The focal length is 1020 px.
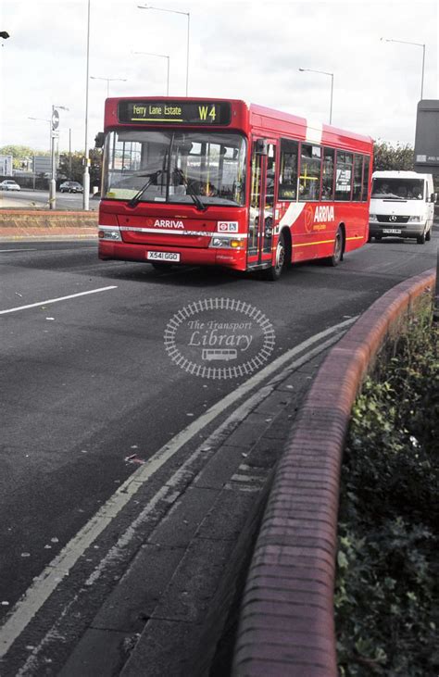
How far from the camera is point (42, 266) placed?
1948 centimetres

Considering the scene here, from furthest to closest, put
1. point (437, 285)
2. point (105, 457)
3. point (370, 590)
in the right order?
point (437, 285)
point (105, 457)
point (370, 590)

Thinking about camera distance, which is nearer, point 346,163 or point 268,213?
point 268,213

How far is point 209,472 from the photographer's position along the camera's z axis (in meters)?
6.64

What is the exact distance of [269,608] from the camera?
2703 mm

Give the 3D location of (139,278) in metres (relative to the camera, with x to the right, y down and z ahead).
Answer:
(-1.44, -1.08, 18.28)

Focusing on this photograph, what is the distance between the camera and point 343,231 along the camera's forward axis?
23641 millimetres

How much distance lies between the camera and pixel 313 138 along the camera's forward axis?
20.0 meters

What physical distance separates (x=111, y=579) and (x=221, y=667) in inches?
79.7

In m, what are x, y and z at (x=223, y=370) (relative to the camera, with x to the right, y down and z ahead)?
(0.04, 0.33, 10.29)

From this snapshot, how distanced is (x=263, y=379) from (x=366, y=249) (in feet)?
72.6

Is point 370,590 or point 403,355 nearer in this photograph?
point 370,590

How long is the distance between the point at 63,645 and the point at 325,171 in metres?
17.8

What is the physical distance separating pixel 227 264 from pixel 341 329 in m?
4.05

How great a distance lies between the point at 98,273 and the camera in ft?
61.3

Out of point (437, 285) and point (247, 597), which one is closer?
point (247, 597)

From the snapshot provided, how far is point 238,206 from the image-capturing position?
16641 millimetres

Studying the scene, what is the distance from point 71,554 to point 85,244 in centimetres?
2352

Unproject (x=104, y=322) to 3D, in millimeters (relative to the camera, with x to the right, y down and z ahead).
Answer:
(-1446, -197, 12727)

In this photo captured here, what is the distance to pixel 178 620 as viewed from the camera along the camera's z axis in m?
4.38

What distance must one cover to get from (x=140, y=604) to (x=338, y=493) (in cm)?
124

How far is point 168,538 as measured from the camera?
5406 millimetres

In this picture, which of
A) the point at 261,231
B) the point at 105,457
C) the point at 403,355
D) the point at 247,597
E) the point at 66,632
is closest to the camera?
the point at 247,597
